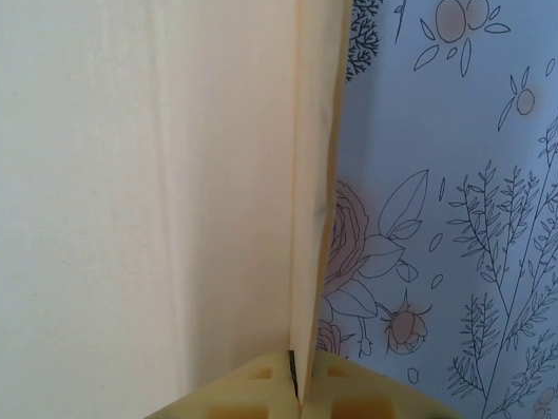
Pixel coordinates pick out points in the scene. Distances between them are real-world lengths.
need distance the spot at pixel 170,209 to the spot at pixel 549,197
My estimate is 140 millimetres.

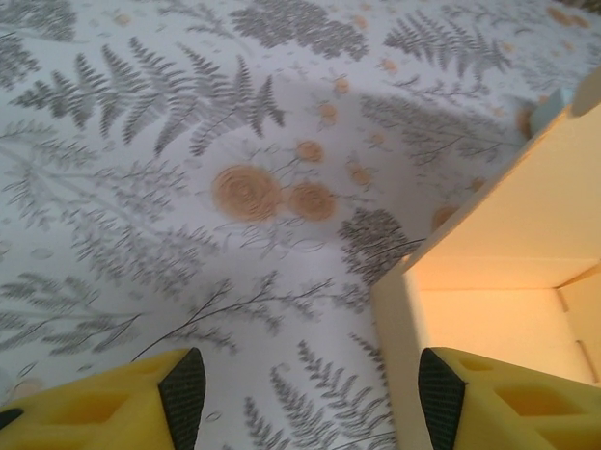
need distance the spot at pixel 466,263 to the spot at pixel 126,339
My estimate is 173 millimetres.

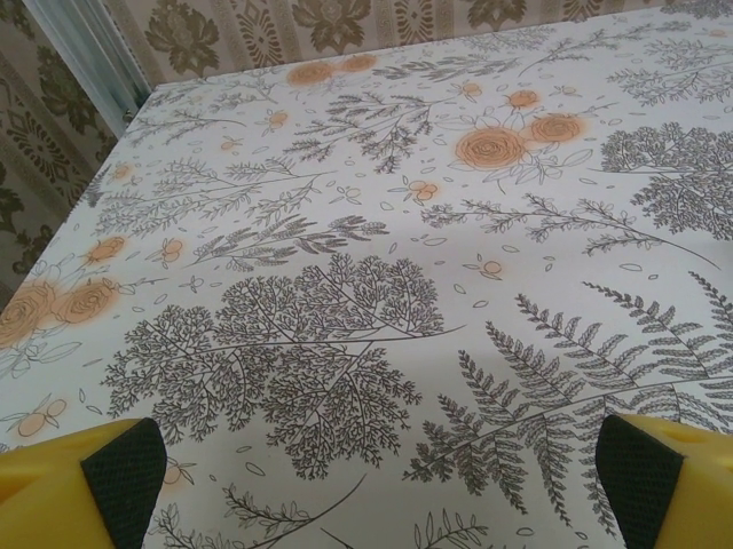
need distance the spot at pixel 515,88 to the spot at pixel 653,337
My estimate is 198 millimetres.

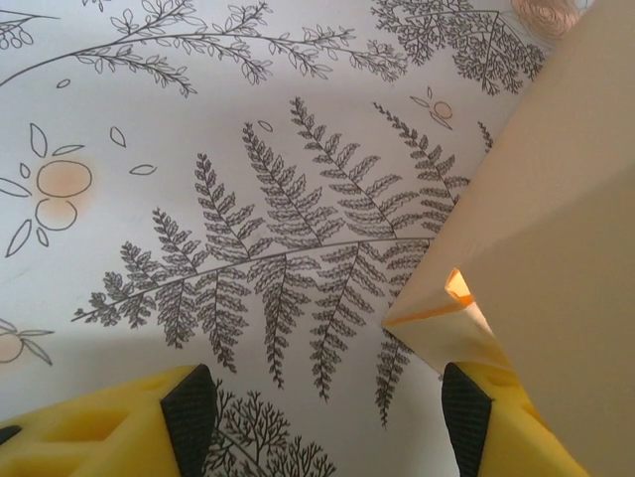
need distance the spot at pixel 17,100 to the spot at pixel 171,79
My estimate is 41 millimetres.

